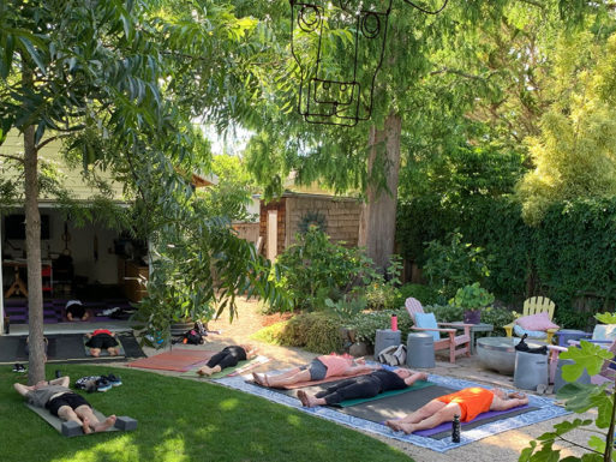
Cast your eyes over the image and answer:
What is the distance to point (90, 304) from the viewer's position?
1466cm

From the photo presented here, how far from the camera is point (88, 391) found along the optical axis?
765 centimetres

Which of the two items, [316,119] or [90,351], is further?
[316,119]

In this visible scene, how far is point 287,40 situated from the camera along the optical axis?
959 cm

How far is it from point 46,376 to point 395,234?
9.34 m

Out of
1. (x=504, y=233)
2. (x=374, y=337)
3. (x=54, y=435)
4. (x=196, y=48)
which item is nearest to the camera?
(x=196, y=48)

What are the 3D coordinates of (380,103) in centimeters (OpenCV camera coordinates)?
(142, -252, 1225)

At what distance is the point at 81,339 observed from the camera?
11081 mm

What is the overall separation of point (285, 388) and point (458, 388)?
232cm

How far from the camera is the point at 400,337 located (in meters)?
10.0

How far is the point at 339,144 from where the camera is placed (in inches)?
537

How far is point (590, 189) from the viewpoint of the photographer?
36.2 feet

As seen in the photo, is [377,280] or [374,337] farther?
[377,280]

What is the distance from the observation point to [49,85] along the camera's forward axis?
3.52 metres

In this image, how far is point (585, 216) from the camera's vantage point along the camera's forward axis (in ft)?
33.6

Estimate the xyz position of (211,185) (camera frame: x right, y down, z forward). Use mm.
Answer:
(-2447, -1162, 15536)

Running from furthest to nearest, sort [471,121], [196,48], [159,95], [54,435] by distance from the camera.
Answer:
[471,121]
[54,435]
[196,48]
[159,95]

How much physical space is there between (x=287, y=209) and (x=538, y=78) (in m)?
7.49

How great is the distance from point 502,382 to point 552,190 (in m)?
4.16

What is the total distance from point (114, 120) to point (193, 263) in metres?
1.08

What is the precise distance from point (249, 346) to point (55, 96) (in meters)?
7.33

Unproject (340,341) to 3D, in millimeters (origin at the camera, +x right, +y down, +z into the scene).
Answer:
(546, 1877, 10492)
